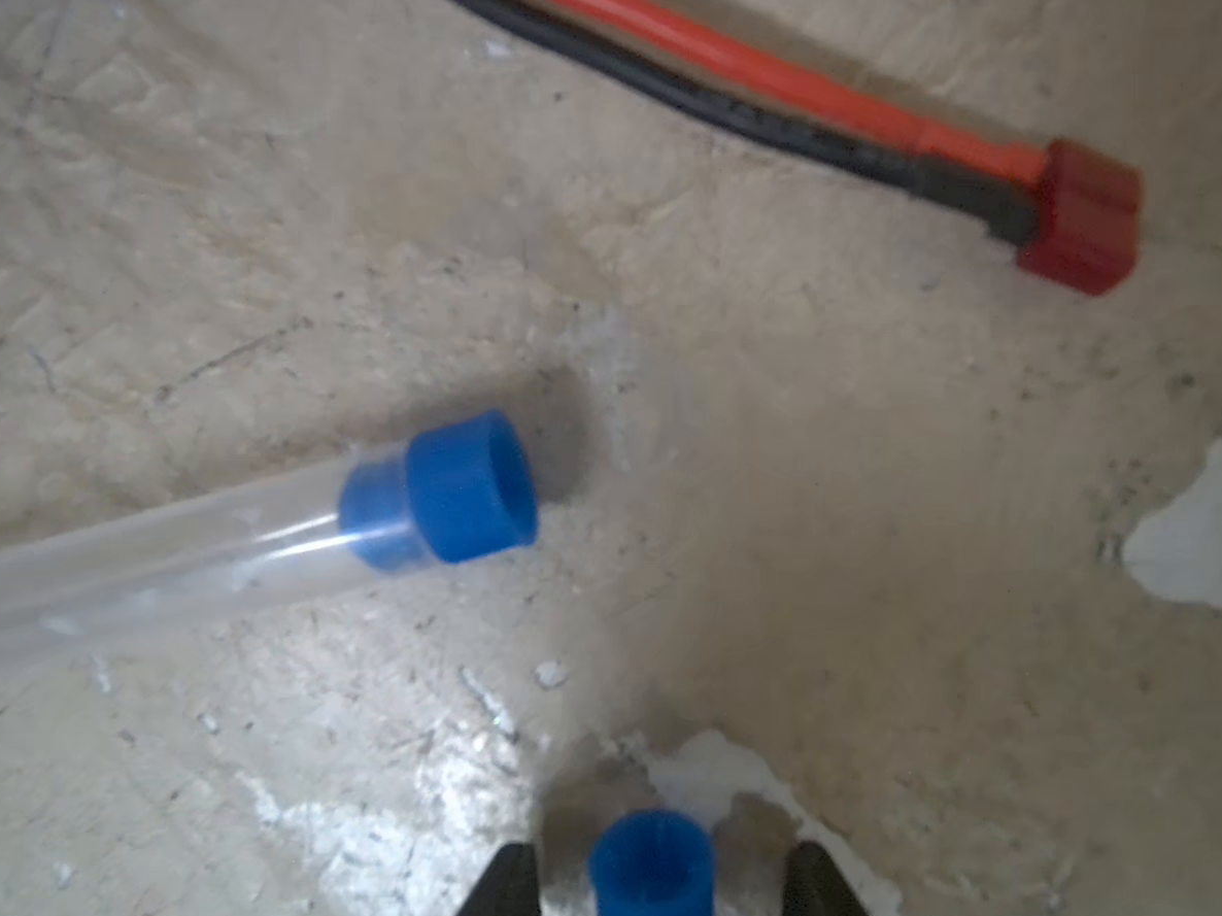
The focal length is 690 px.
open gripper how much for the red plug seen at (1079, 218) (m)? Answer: From the image, the width of the red plug seen at (1079, 218) is estimated at 0.011 m.
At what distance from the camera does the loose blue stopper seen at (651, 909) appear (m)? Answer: The distance from the camera to the loose blue stopper seen at (651, 909) is 0.085 m.
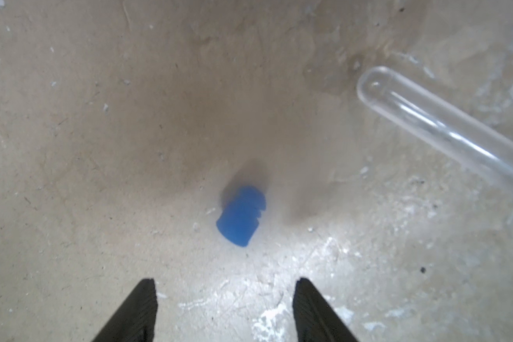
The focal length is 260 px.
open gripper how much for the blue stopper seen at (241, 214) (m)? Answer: From the image, the width of the blue stopper seen at (241, 214) is estimated at 0.015 m.
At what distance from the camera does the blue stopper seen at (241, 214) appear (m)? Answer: The distance from the camera to the blue stopper seen at (241, 214) is 0.106 m.
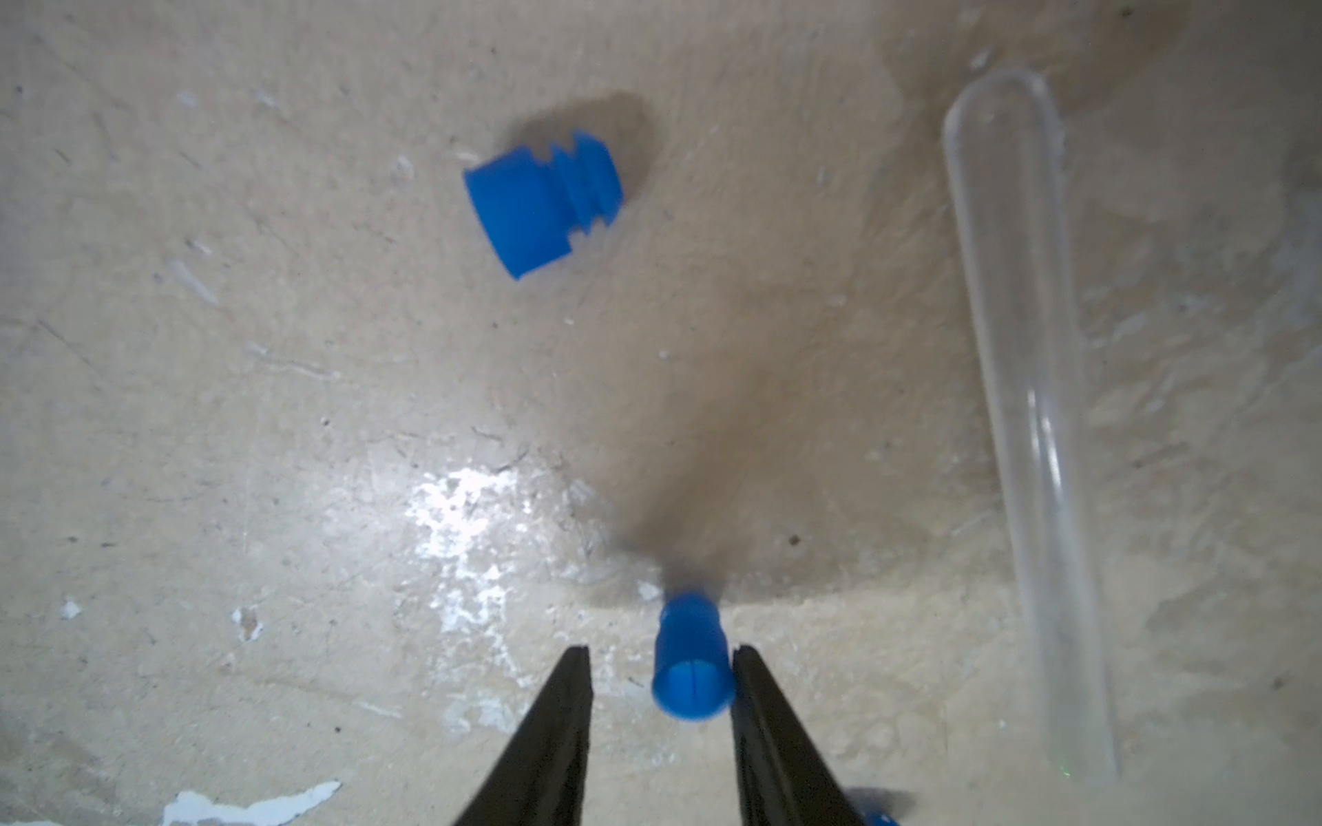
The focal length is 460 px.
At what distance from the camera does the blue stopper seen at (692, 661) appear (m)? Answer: The distance from the camera to the blue stopper seen at (692, 661) is 0.089 m.
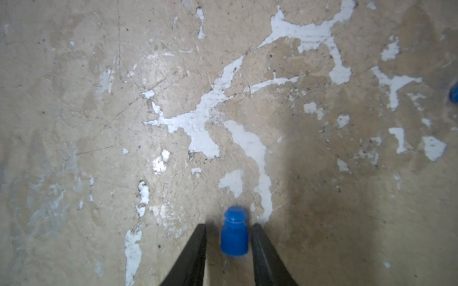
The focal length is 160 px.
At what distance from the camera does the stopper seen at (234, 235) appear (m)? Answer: The distance from the camera to the stopper seen at (234, 235) is 0.087 m.
